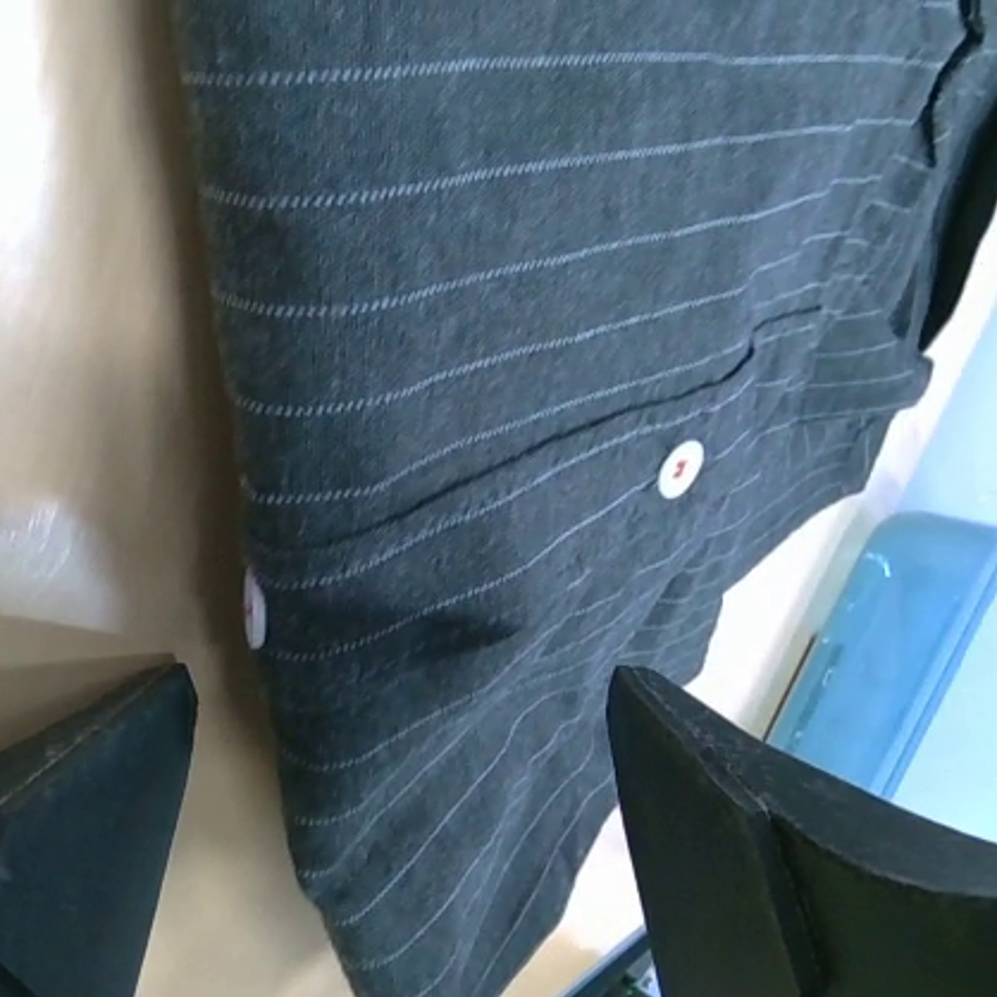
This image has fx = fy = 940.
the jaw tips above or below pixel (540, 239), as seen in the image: below
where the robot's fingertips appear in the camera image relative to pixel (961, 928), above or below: above
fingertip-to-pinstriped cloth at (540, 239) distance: 7.0 cm
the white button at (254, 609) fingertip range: 3.3 cm
